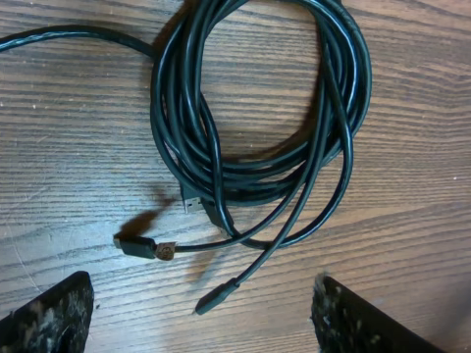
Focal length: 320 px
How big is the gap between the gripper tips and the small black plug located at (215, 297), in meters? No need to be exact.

Around 0.10 meters.

